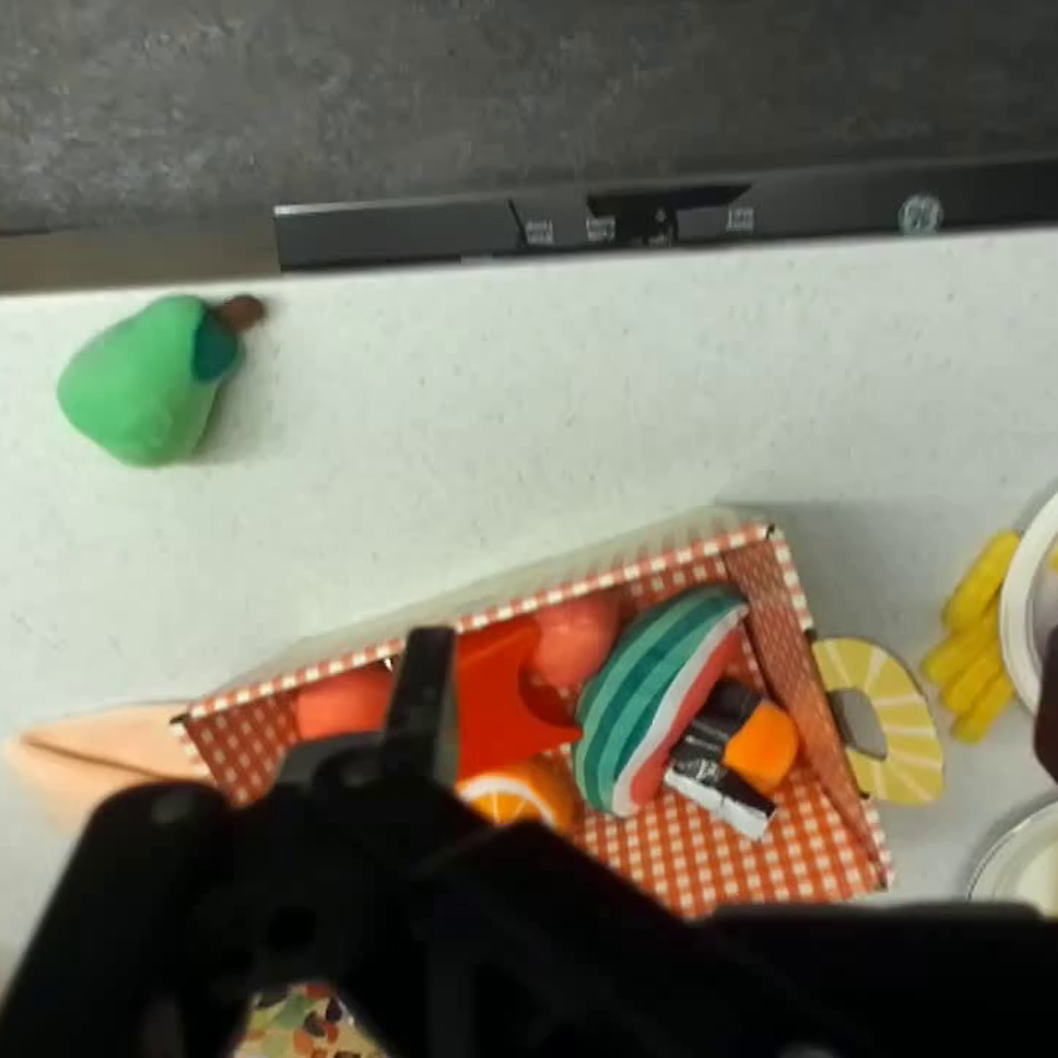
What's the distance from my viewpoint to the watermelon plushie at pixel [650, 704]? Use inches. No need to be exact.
19 in.
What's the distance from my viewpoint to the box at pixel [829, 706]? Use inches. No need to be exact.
17 in.
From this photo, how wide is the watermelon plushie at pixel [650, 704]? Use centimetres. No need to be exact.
5 cm.
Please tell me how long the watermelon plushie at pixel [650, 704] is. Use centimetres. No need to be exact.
12 cm.
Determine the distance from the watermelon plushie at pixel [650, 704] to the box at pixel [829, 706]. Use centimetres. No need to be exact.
8 cm.
